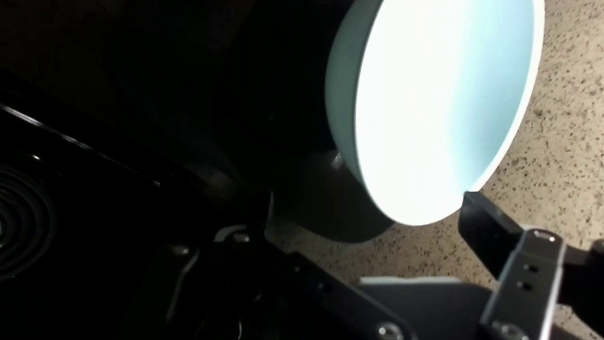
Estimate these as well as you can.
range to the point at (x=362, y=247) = 16.7 in
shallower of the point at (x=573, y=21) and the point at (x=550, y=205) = the point at (x=550, y=205)
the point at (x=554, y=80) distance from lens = 15.3 in
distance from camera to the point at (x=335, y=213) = 12.1 in
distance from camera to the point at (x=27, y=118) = 13.3 in
